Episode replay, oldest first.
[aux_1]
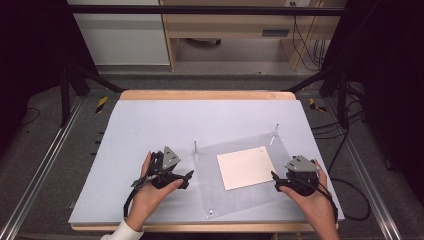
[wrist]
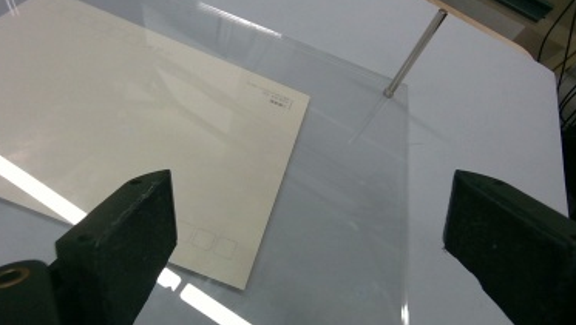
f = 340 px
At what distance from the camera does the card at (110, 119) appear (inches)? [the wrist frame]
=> 6.8 inches.
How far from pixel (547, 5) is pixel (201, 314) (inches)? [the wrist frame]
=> 57.9 inches.
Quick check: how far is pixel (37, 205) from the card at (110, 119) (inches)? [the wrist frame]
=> 2.1 inches.
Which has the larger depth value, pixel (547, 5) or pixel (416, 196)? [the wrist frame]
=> Pixel (547, 5).
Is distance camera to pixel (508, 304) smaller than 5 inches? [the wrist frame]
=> Yes.
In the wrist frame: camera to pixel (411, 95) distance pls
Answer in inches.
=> 10.4 inches.
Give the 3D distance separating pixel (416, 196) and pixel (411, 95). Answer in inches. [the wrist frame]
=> 3.7 inches.
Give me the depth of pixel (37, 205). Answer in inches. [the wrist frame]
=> 5.5 inches.
